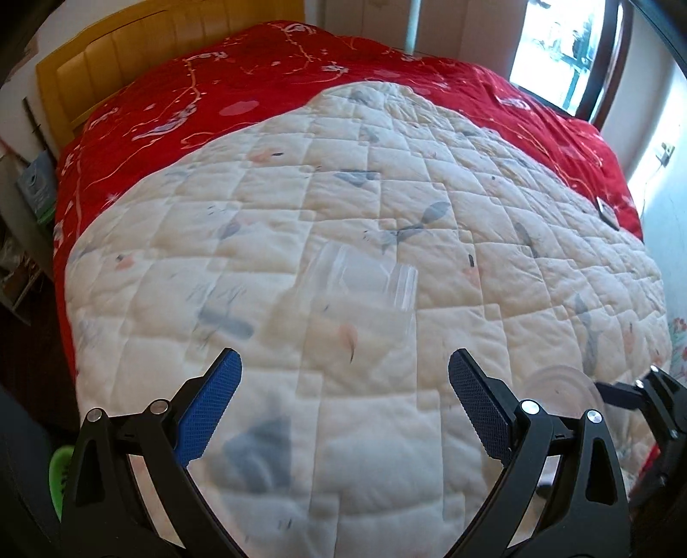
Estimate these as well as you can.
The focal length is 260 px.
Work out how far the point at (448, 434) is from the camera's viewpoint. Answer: Maybe 13.9 cm.
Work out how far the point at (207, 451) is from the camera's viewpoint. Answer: Maybe 11.3 cm.
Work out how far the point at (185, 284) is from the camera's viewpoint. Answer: Maybe 18.4 cm.
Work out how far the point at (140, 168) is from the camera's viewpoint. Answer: Maybe 31.3 cm.
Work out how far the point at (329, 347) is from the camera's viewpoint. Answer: Maybe 16.9 cm.
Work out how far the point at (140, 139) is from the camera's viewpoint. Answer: Maybe 38.1 cm.
